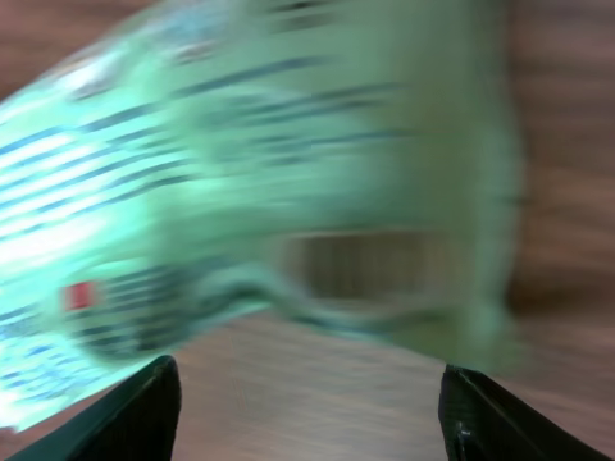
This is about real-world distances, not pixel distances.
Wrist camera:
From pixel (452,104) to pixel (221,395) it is 4.3 inches.
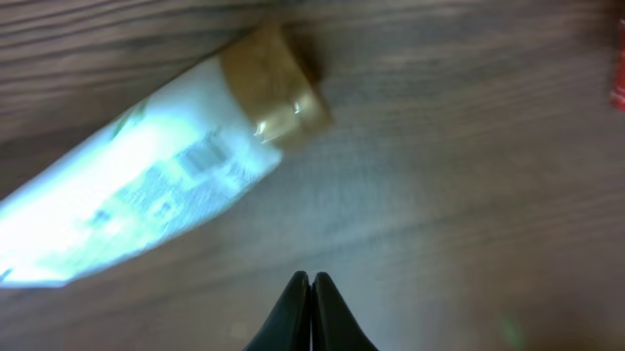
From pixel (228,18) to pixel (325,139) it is 2.9 inches.
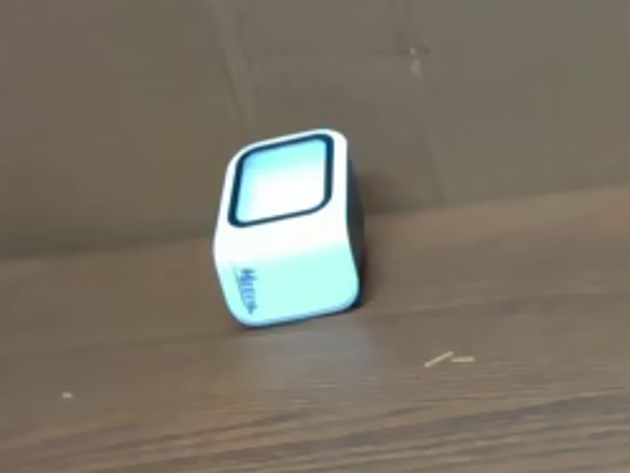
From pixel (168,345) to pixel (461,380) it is 8.7 inches.
